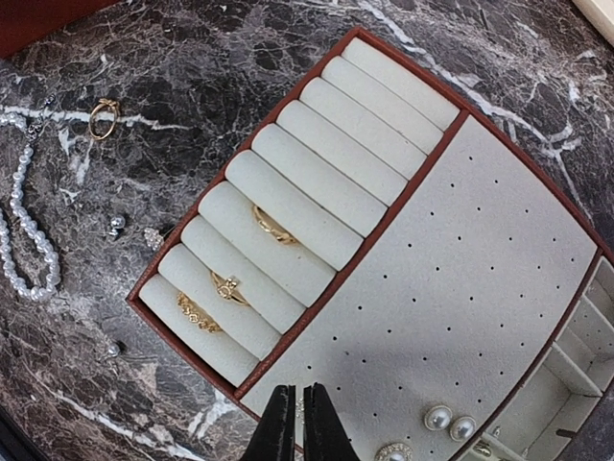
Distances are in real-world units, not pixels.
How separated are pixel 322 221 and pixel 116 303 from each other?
11.3 centimetres

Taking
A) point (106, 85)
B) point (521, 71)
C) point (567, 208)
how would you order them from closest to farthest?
point (567, 208) → point (521, 71) → point (106, 85)

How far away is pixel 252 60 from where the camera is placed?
0.496 feet

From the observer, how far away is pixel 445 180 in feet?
0.380

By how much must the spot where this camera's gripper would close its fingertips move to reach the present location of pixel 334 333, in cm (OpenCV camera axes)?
(1.3, -1.5, 2.1)

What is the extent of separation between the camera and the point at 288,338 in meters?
0.117

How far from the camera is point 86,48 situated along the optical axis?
164 mm

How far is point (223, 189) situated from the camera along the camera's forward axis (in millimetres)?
121

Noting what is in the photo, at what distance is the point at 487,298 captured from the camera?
0.364 feet

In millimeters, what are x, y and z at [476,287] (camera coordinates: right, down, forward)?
(68, 21, 112)

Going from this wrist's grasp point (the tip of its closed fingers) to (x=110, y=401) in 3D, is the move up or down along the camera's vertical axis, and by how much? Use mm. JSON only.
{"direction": "down", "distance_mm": 42}

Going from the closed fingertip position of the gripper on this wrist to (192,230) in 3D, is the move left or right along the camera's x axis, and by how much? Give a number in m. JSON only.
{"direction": "left", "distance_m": 0.041}

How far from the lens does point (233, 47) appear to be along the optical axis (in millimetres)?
153

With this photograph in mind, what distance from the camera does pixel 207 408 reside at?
0.458 feet

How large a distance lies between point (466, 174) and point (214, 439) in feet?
0.548

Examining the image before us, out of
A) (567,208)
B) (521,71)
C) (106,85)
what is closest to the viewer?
(567,208)

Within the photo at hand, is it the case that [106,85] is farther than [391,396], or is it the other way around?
[106,85]

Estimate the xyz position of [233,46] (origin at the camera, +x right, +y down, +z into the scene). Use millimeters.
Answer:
(-34, -97, 153)

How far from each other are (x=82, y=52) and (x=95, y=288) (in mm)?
155

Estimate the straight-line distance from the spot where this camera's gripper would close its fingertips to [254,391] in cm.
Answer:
2.9

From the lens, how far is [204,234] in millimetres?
122

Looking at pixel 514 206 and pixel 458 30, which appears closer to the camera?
pixel 514 206

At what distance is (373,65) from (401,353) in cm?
11.5

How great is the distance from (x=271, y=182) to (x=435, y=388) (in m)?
0.101

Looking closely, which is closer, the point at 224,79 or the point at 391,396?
the point at 391,396

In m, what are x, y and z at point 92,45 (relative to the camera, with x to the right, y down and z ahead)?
(-0.135, -0.122, 0.164)

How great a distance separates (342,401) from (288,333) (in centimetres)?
3.4
